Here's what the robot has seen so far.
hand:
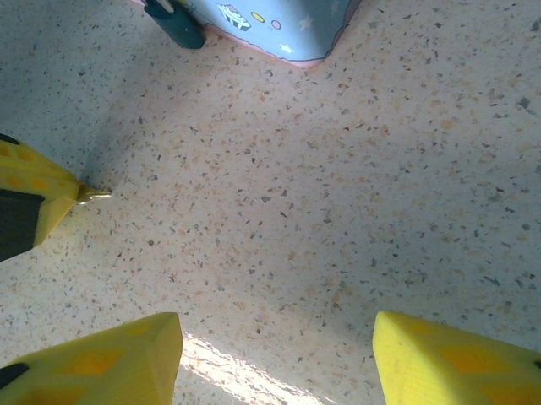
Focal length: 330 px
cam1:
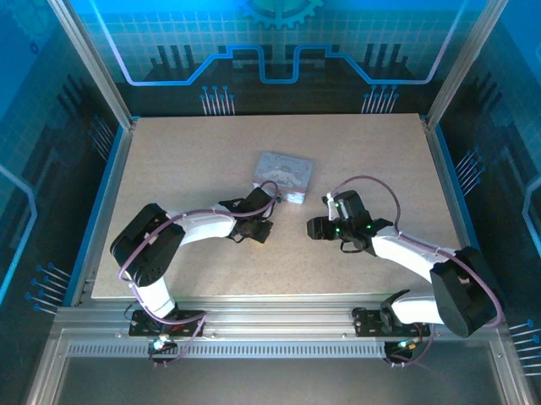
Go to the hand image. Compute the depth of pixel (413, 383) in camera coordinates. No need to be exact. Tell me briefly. The image puts pixel (413, 383) at a depth of 7 centimeters.
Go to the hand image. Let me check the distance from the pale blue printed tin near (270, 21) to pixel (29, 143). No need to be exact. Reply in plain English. Straight-line distance, the pale blue printed tin near (270, 21) to pixel (29, 143): 21 centimeters.
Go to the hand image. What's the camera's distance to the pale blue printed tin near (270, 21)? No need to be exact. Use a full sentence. As far as I can tell, the pale blue printed tin near (270, 21) is 13 centimeters from the camera.
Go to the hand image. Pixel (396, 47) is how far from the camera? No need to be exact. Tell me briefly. Pixel (396, 47) lies at roughly 15 centimeters from the camera.
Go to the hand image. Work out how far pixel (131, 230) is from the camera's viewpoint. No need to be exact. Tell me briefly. From the lens, pixel (131, 230) is about 19 centimeters away.
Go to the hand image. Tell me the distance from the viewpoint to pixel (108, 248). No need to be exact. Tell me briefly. The distance between the lens and pixel (108, 248) is 19 centimeters.
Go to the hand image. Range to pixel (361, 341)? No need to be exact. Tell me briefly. The distance from the camera to pixel (361, 341) is 13 centimeters.
